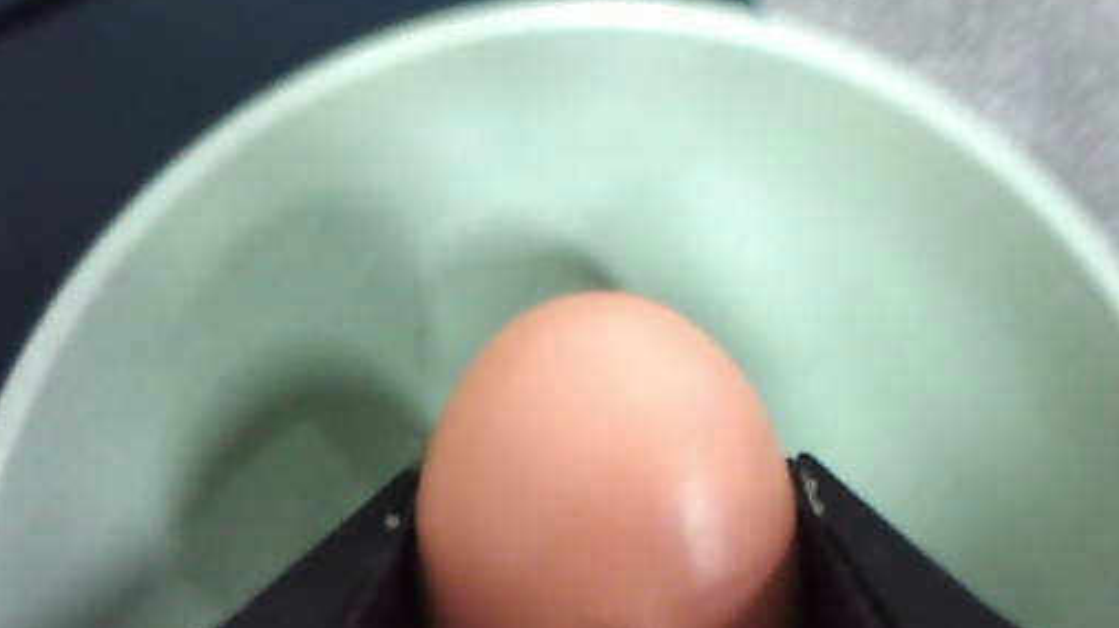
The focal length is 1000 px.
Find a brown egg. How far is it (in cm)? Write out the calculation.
Position in the image: (607, 518)
Endpoints: (419, 537), (792, 537)
Span in pixels = 792 − 419 = 373 px
True span ≈ 3.8 cm
Depth = focal length × true span / span in pixels = 1000 × 3.8 / 373 = 10.2 cm
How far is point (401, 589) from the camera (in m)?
0.10
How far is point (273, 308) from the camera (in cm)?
12.7
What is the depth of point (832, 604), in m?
0.10
